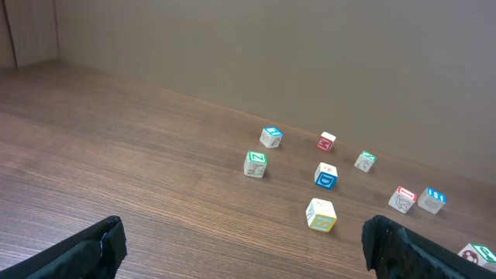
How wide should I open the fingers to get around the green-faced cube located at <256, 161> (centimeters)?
The green-faced cube located at <256, 161>: about 3.3 centimeters.
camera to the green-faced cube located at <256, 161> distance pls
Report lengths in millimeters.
Looks like 398 millimeters.
